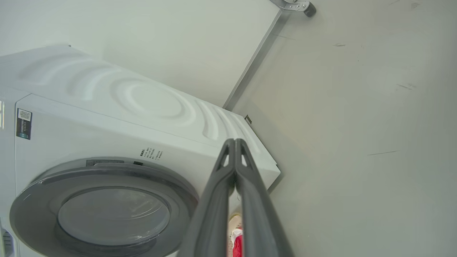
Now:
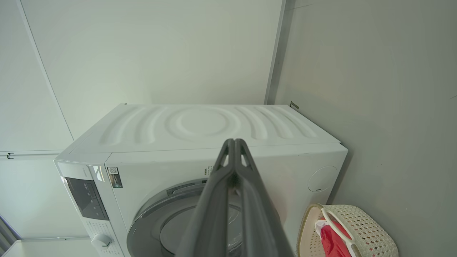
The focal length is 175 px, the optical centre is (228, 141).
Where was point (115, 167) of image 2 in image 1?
[29, 112]
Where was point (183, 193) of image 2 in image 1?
[107, 169]
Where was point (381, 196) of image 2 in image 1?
[292, 218]
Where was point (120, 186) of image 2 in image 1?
[27, 137]
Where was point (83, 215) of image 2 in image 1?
out of view
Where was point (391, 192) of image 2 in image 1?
[301, 216]
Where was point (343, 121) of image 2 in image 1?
[282, 148]
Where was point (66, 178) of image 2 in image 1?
out of view
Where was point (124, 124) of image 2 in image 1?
[59, 66]
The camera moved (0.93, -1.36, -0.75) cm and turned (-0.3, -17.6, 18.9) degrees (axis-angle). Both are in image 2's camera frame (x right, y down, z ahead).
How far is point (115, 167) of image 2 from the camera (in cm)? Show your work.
Same point in image 1: (29, 112)
Lens distortion: too large to triangulate
Depth ≈ 45.6 cm
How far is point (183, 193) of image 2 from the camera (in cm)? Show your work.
Same point in image 1: (107, 169)
Lens distortion: small
With the camera's turn undone = (107, 169) rotated by (0.3, 17.6, -18.9) degrees = (186, 189)
Parallax in y = 189 − 193 = -4 px, too small to triangulate
Depth ≈ 47.8 cm
